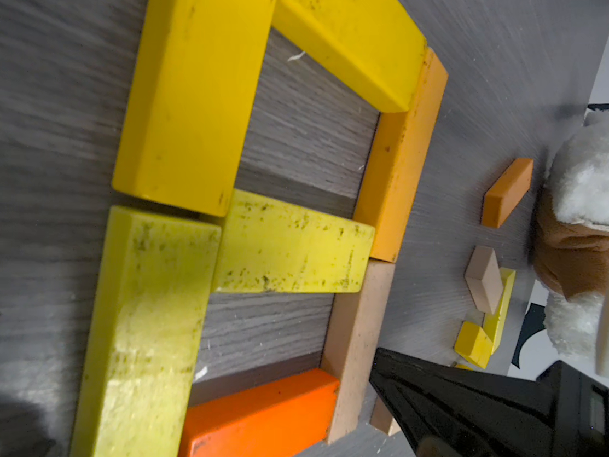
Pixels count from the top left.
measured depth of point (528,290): 66.4 cm
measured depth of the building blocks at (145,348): 8.8 cm
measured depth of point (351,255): 16.3 cm
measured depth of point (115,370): 8.2 cm
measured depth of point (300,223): 13.1 cm
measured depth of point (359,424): 24.8 cm
